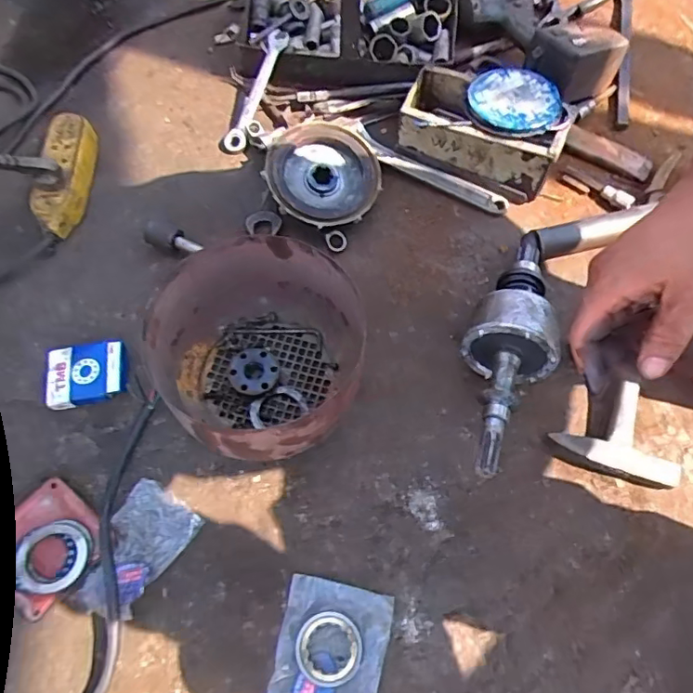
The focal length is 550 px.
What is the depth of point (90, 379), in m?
0.599
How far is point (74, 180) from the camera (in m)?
0.702
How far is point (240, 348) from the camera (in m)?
0.519
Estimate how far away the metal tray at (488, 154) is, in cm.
73.3
